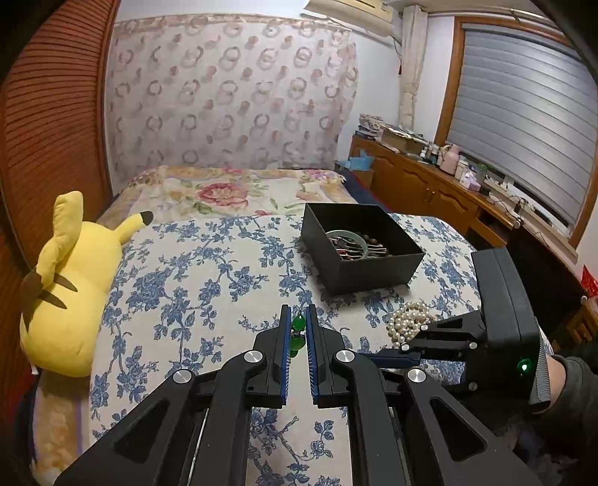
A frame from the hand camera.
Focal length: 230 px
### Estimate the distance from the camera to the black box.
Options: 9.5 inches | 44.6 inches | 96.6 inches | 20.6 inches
9.5 inches

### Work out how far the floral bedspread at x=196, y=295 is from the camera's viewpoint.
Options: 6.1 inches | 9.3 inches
9.3 inches

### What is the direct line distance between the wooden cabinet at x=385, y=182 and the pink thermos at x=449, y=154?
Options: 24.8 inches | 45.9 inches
24.8 inches

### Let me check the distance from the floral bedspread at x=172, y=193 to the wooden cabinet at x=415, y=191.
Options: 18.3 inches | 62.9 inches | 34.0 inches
62.9 inches

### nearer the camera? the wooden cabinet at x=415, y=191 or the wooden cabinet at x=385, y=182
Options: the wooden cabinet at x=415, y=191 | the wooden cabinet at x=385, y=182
the wooden cabinet at x=415, y=191

